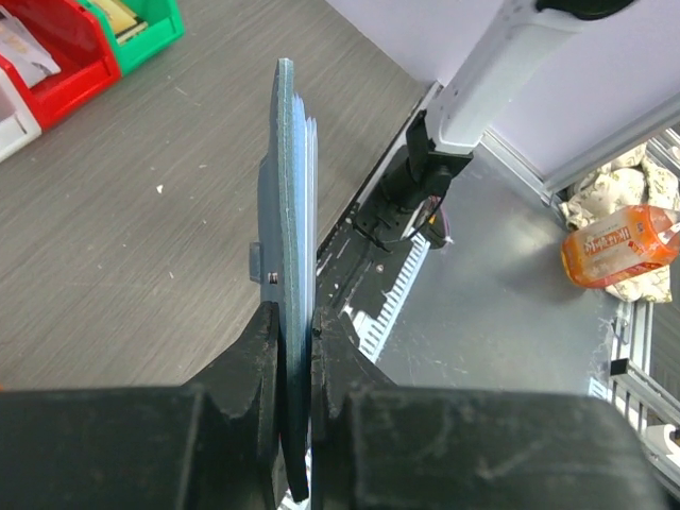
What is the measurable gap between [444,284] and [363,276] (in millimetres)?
138

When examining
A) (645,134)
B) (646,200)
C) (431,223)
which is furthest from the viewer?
(646,200)

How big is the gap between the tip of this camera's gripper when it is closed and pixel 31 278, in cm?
38.0

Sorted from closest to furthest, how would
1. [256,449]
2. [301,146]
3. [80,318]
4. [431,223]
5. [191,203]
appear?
[256,449]
[301,146]
[80,318]
[191,203]
[431,223]

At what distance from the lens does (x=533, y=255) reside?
0.808 meters

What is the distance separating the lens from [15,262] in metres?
0.407

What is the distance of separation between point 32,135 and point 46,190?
0.056 metres

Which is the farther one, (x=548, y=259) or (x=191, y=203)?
(x=548, y=259)

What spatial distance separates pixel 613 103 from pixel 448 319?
45.7 centimetres

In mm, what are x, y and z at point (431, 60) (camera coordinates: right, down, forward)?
(165, -353, 847)

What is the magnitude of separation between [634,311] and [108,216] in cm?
90.7

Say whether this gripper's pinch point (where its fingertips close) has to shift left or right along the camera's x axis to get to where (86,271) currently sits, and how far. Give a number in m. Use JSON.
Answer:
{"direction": "left", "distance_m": 0.238}

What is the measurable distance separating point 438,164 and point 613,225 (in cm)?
37.7

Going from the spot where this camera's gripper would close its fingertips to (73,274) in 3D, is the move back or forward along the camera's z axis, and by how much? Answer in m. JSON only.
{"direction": "forward", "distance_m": 0.281}

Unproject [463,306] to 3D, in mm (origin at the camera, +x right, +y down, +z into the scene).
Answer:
(176, 74, 677)

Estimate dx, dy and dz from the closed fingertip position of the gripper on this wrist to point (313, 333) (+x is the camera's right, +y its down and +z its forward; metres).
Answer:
(0.009, 0.001, -0.030)

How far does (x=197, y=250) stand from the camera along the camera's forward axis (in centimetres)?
50.6

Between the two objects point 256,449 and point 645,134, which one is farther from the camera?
point 645,134

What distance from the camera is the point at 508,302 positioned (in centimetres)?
72.8

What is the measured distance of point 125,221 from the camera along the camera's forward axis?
0.477 metres

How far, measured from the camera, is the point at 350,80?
761 mm

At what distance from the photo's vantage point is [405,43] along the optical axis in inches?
33.06

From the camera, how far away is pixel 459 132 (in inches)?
20.93

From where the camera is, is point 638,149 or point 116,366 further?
point 638,149

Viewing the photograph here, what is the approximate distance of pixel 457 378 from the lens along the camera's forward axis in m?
0.617

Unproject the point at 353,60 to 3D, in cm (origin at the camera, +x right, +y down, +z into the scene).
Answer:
(2.1, -33.3, 78.8)

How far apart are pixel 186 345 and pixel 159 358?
0.029m
